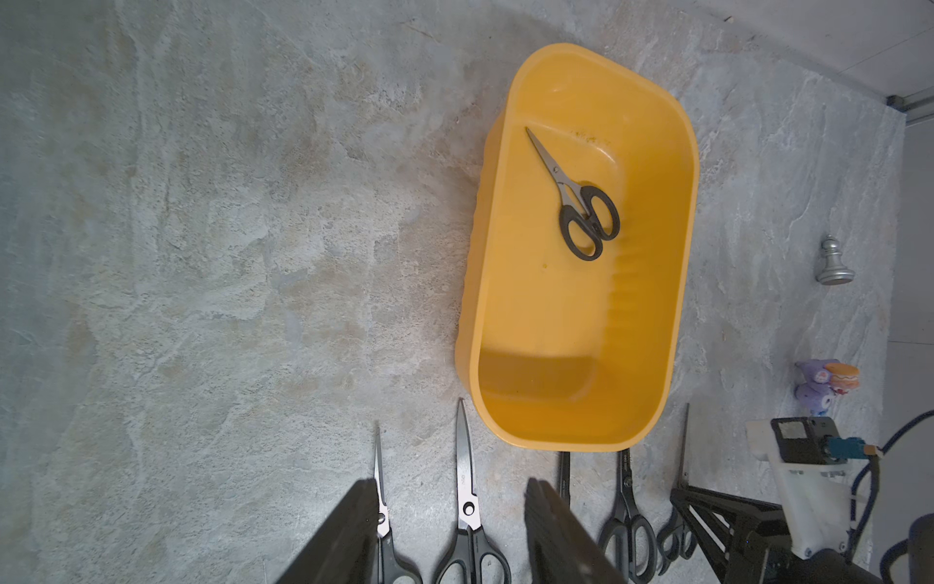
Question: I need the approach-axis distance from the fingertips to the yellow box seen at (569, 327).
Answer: Looks like 18.2 centimeters.

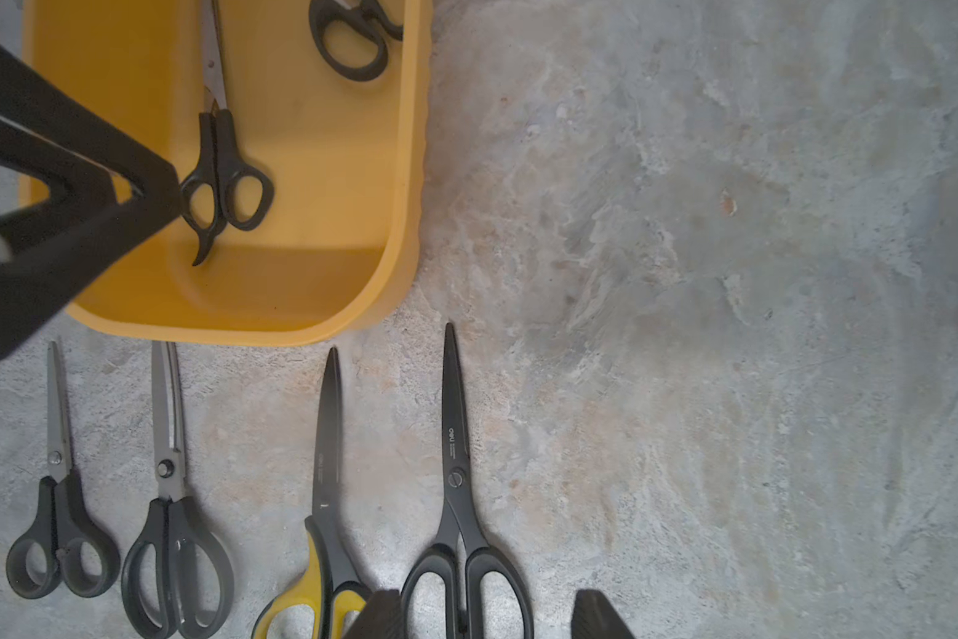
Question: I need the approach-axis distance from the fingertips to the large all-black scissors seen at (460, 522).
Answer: Looks like 9.9 centimeters.

